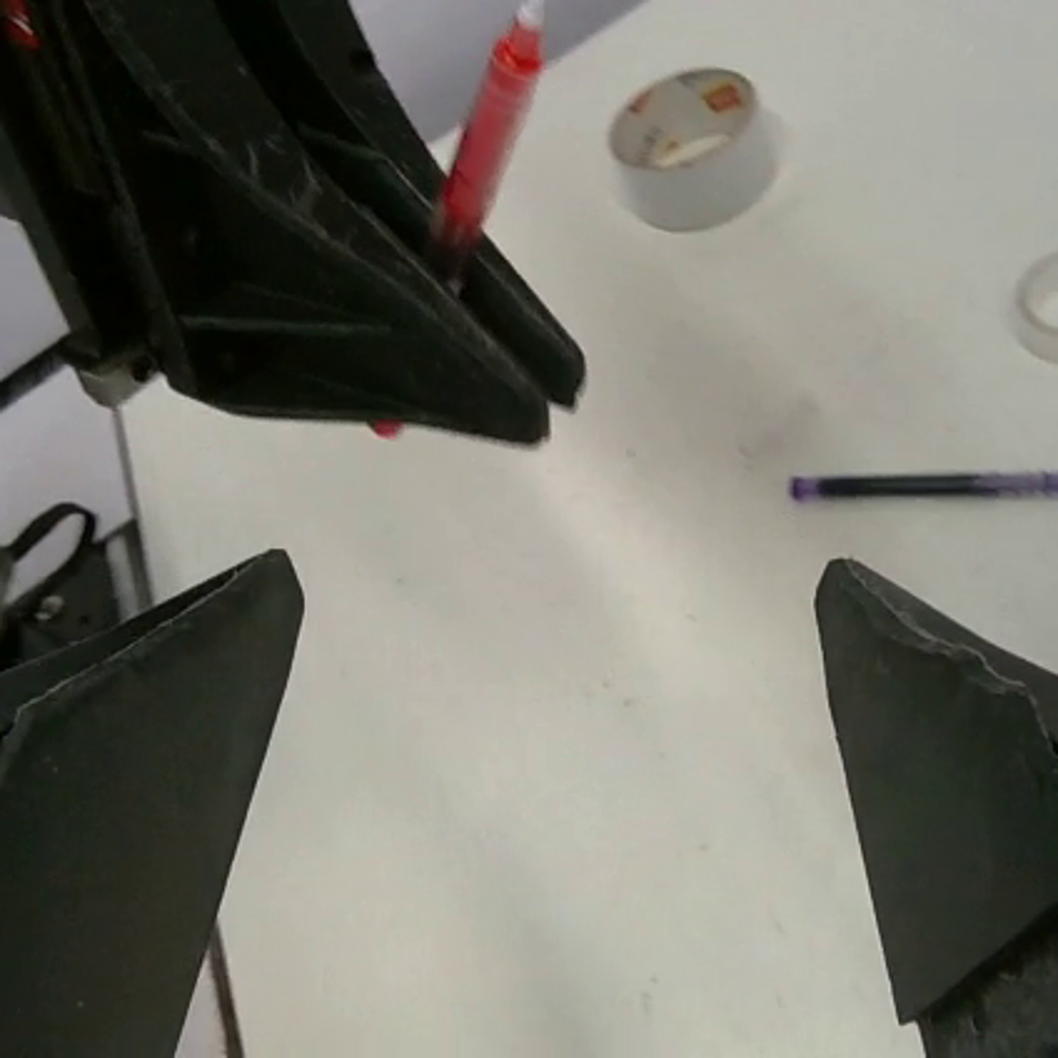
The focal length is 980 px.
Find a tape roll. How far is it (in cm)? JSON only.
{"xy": [687, 170], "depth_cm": 51.1}
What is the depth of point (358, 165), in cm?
19.9
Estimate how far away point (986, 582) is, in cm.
37.9
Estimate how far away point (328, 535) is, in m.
0.52
